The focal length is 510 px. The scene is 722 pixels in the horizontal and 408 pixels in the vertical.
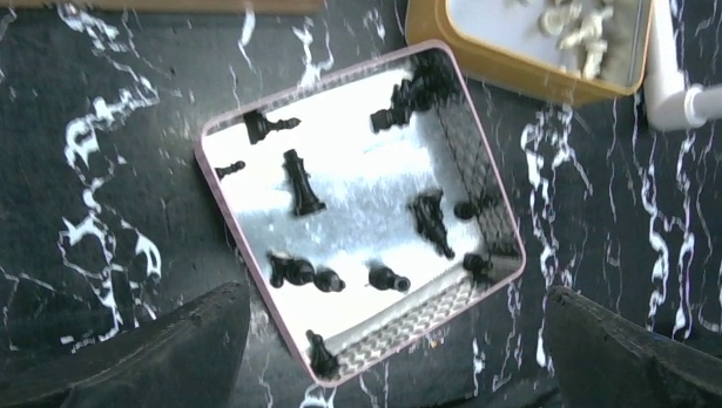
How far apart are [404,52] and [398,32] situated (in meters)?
0.058

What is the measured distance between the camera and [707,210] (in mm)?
494

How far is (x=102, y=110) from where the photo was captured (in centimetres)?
31.1

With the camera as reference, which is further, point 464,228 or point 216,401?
point 464,228

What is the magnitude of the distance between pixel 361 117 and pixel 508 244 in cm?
14.1

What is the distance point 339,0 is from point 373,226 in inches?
6.28

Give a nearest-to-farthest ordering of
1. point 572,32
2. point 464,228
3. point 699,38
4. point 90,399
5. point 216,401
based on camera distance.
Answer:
point 90,399 → point 216,401 → point 464,228 → point 572,32 → point 699,38

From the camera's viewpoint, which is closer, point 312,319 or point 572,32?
point 312,319

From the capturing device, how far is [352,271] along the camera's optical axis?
0.358 meters

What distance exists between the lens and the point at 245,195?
1.096 feet

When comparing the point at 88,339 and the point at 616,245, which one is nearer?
the point at 88,339

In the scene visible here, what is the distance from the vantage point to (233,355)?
13.6 cm

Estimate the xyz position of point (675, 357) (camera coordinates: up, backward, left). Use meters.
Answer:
(-0.027, -0.084, -0.056)

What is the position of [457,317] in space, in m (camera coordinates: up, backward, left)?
(-0.089, -0.391, -0.076)

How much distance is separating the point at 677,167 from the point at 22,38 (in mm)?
535

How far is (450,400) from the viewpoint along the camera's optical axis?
0.388m

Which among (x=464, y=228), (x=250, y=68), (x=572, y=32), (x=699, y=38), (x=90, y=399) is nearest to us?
(x=90, y=399)

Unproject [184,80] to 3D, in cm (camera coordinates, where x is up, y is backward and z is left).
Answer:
(7.6, -32.7, 10.8)

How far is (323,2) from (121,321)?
0.244m

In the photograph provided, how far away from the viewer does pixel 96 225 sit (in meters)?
0.309

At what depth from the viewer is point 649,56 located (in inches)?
17.56

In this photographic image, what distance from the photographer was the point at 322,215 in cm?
35.1

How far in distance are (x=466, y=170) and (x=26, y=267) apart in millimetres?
287
